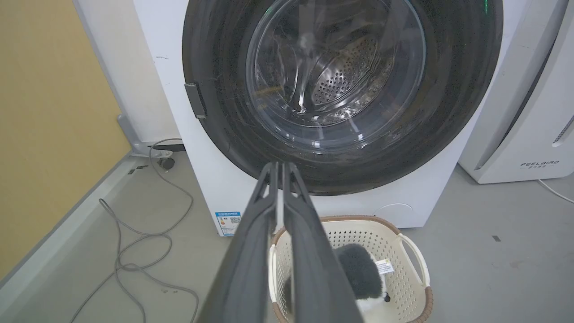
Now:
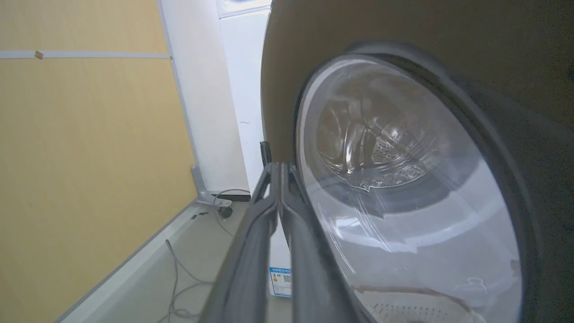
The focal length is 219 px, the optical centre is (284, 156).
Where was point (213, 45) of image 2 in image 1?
out of view
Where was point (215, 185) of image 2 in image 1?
[150, 136]
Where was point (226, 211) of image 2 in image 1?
[167, 162]
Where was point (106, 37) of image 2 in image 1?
out of view
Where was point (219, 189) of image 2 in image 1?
[156, 140]
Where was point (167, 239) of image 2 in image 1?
[101, 198]
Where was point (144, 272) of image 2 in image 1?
[81, 234]
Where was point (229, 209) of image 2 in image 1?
[171, 160]
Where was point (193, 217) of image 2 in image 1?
[131, 172]
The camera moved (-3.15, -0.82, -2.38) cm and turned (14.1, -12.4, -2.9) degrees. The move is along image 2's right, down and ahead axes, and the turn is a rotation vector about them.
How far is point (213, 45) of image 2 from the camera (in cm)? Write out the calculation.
In image 1: out of view, so can't triangulate
Depth by eye ≈ 90.6 cm
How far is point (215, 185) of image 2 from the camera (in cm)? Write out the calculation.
In image 1: (150, 136)
Lens distortion: small
With the camera's turn undone = (150, 136) rotated by (-14.1, 12.4, 2.9) degrees = (208, 185)
Shift in x = 208 - 215 = -7 px, too small to triangulate
Depth by eye ≈ 118.2 cm
